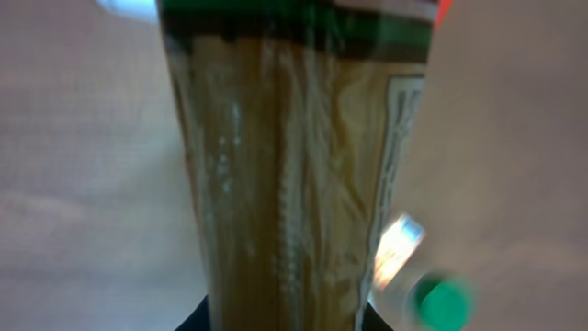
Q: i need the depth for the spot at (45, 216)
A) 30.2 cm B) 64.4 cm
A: A) 30.2 cm
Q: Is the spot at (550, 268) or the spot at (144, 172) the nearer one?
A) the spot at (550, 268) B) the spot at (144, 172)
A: B) the spot at (144, 172)
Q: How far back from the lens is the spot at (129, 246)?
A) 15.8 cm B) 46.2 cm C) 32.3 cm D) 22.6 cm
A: C) 32.3 cm
